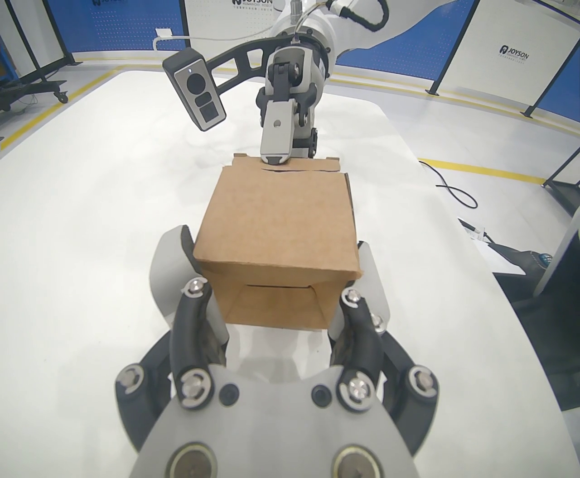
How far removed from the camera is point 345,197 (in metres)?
0.129

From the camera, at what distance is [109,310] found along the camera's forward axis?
0.506 feet

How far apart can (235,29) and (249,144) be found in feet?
9.324

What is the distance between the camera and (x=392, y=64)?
239.1 centimetres

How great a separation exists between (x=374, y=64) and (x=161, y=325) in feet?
10.991

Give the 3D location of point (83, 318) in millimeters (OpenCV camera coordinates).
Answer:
(-140, 54, 148)

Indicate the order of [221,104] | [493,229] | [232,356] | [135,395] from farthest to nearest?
[493,229], [221,104], [232,356], [135,395]

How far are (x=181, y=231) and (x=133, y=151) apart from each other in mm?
254

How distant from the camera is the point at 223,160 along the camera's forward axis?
11.20 inches

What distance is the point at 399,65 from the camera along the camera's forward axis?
94.46 inches

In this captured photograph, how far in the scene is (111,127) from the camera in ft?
1.013

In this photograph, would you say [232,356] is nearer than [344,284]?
No

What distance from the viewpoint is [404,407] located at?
6.3cm

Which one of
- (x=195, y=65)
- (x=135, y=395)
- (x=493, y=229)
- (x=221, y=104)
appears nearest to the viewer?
(x=135, y=395)

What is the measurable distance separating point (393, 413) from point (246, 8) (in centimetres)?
312.1

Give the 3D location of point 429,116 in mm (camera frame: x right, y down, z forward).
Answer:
(1519, -1267, 2068)

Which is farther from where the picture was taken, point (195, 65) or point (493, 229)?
point (493, 229)

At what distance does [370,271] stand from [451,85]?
378.3cm

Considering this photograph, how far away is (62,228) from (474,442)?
370 millimetres

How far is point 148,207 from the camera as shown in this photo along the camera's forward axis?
22.1cm

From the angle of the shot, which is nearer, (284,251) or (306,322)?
(284,251)

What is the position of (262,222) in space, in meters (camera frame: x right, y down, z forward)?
(-0.008, -0.010, 0.112)

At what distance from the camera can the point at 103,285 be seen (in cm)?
16.6
